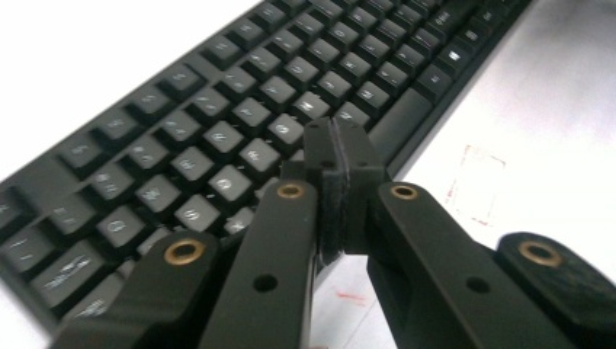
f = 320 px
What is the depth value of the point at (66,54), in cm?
18.6 cm.
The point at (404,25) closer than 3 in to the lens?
Nope.
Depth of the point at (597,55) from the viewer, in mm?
223 mm.
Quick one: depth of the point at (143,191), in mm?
133 mm.
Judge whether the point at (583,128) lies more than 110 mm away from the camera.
Yep.
